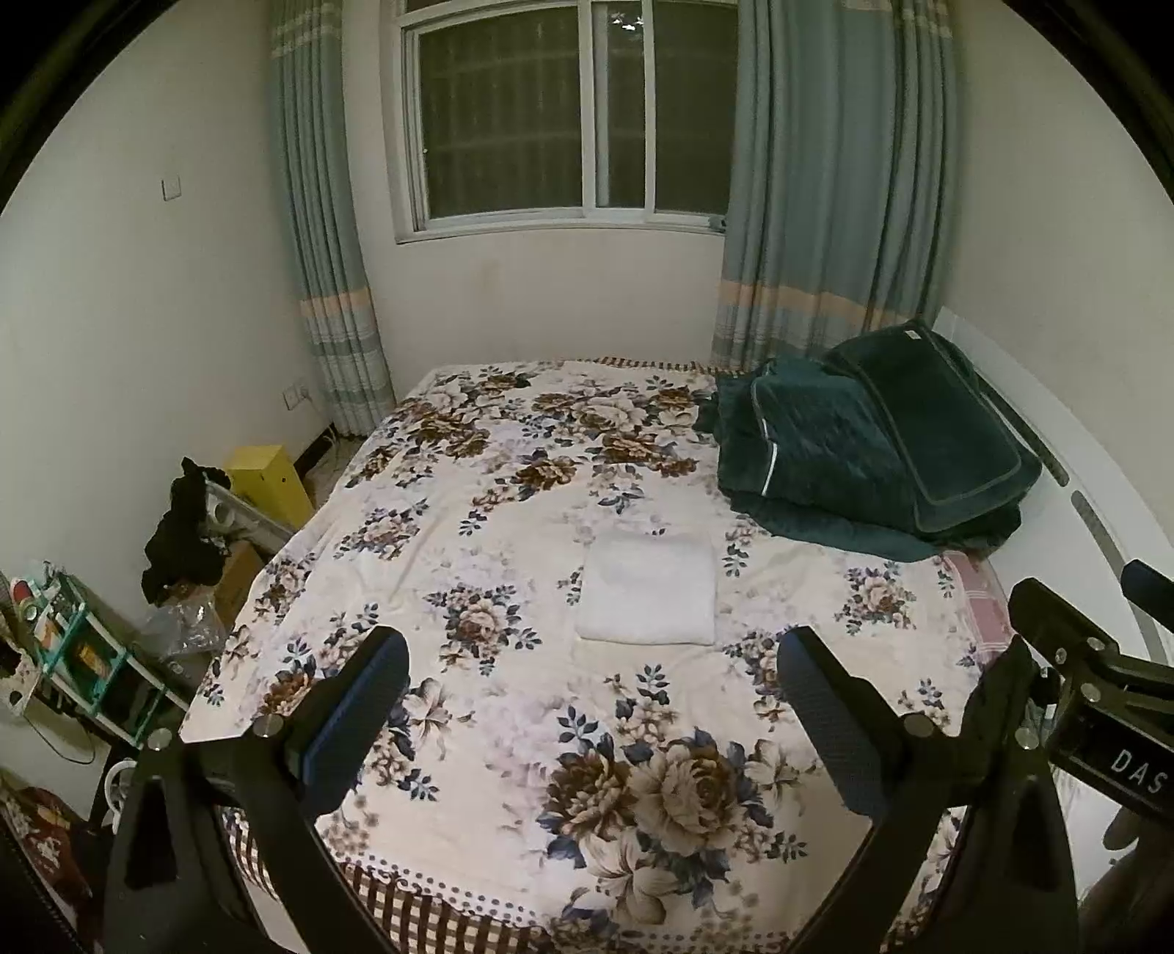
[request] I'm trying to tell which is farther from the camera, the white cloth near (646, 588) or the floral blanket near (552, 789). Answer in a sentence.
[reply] Of the pair the white cloth near (646, 588) and the floral blanket, the one farther out is the white cloth.
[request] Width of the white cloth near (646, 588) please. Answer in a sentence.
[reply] Width-wise, the white cloth near (646, 588) comes in at 0.176 m.
